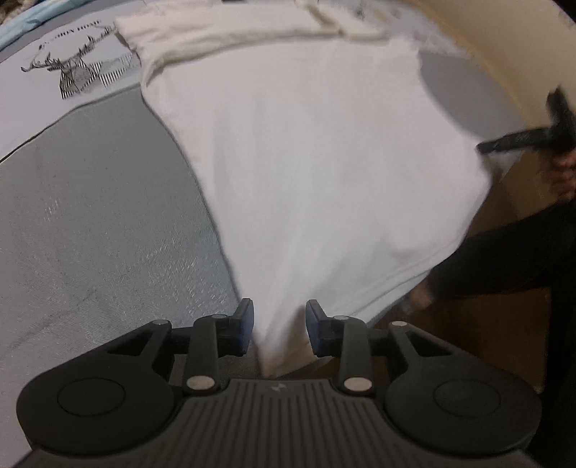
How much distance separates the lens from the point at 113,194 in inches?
7.63

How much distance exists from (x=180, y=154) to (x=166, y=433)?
22.5cm

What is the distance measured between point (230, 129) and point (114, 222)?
5.40 inches

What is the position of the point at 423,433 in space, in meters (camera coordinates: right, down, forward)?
(0.030, 0.040, 0.039)

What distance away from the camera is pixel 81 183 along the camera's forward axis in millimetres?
188

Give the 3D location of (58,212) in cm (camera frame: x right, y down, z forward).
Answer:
(-19.3, -2.3, 17.5)

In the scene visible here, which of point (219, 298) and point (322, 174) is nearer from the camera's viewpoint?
point (219, 298)

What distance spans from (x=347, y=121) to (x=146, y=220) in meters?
0.236

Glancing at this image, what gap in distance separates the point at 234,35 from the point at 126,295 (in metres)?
0.364

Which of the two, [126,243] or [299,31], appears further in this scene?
[299,31]

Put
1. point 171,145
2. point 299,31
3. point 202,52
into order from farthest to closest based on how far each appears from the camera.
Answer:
point 299,31
point 202,52
point 171,145

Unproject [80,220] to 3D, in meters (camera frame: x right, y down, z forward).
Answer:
(-0.166, -0.016, 0.180)

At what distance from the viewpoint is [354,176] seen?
25.3 cm

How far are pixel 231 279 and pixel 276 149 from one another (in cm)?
12.9

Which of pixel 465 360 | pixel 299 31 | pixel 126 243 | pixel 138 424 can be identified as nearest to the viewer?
pixel 138 424

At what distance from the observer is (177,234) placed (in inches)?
7.82

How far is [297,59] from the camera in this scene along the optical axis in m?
0.313

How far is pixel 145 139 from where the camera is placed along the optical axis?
21.7cm

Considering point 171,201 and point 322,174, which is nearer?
point 171,201

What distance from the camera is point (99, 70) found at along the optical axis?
0.231m

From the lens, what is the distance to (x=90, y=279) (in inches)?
6.65

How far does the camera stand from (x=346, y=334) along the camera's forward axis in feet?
0.300

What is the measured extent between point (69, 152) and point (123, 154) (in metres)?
0.064
